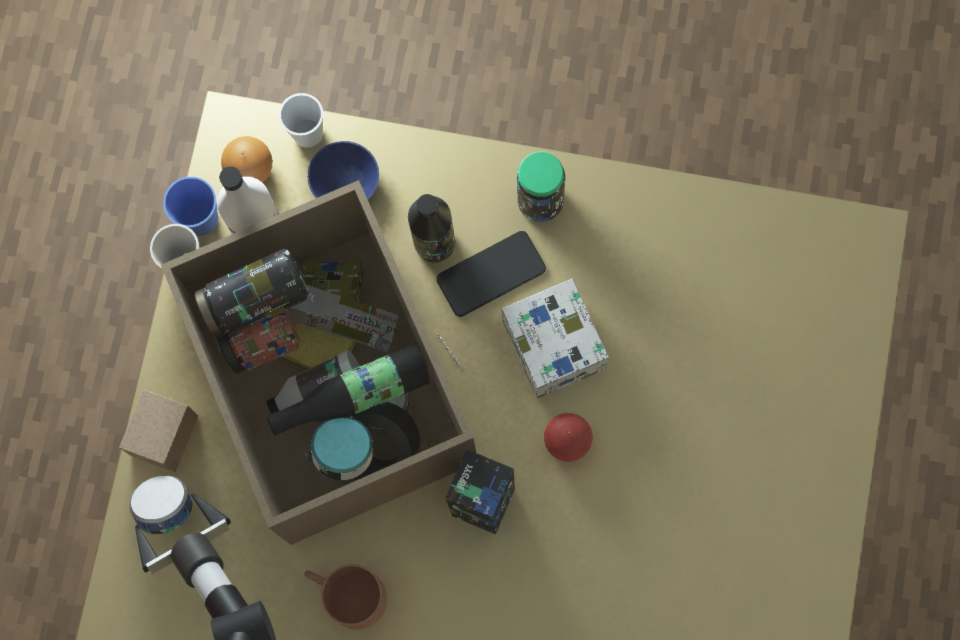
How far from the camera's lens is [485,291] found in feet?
8.469

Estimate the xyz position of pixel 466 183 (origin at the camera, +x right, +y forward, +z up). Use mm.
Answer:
(-21, 2631, 209)

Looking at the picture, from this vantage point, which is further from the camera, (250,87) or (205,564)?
(250,87)

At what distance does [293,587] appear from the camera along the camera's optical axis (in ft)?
8.185

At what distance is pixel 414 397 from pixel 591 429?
26.9cm

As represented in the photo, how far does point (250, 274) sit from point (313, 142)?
1.122ft

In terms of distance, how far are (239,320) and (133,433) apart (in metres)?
0.254

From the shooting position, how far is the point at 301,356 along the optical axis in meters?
2.533

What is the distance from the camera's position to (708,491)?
2510mm

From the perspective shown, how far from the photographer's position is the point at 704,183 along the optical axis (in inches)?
103.13

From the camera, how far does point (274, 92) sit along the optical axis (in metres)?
3.357

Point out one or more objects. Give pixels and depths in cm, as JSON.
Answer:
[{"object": "can", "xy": [160, 504], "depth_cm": 243.0}, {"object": "jar", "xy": [252, 294], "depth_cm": 235.8}]

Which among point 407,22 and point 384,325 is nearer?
point 384,325

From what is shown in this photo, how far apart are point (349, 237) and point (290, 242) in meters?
0.124

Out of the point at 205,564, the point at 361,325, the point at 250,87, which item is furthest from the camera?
the point at 250,87

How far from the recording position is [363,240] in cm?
261.1

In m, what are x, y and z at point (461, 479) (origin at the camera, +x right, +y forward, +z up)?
(-0.025, 2.319, -0.216)

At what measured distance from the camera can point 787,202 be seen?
2.609 metres
